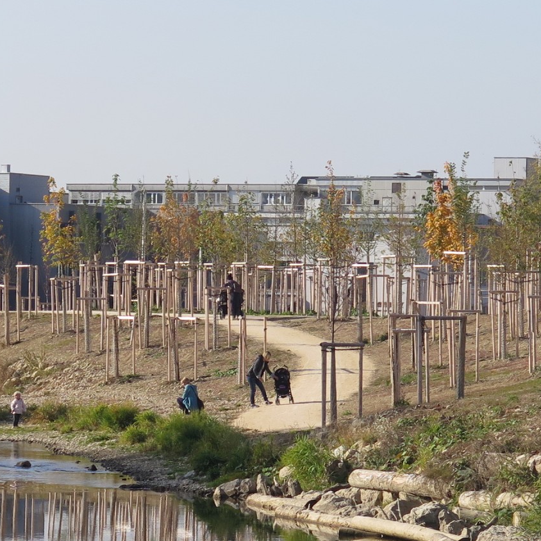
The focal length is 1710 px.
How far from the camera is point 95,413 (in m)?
45.1

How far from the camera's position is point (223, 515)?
31655 millimetres

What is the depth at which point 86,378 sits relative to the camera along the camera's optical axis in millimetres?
52937

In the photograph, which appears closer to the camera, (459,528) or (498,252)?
(459,528)

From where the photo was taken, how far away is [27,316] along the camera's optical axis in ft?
223

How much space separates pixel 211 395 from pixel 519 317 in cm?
833

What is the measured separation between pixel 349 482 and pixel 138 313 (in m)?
26.9

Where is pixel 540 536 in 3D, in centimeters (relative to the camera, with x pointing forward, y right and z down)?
(2443, 387, 381)

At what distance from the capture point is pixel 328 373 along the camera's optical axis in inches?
1775

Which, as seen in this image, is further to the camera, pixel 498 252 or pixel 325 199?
pixel 325 199

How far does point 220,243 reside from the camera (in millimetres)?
73664

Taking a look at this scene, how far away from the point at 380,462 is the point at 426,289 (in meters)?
28.4

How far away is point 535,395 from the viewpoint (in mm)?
32708

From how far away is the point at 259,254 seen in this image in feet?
252

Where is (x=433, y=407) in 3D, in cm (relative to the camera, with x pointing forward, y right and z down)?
(3387, 324, 273)

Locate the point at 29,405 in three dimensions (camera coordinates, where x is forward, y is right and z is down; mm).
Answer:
(51051, -7205, 4029)

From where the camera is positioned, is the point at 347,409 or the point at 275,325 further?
the point at 275,325

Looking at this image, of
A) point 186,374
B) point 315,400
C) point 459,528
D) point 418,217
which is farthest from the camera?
point 418,217

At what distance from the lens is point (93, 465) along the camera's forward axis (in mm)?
39563

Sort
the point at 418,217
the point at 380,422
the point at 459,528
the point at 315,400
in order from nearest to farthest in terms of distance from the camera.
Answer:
the point at 459,528, the point at 380,422, the point at 315,400, the point at 418,217

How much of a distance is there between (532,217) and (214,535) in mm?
19354

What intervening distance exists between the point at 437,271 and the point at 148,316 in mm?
9083

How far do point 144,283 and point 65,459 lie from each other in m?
14.9
